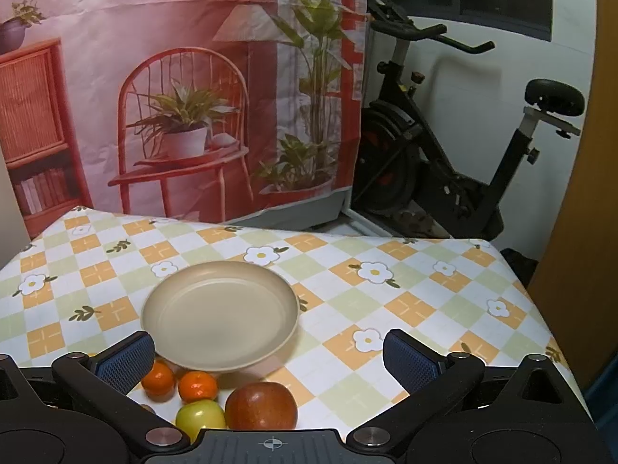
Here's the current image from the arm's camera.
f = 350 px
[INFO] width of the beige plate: 0.19 m
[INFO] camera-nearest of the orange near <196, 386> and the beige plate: The orange
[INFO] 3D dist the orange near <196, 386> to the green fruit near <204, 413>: 0.04 m
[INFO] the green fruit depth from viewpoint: 0.29 m
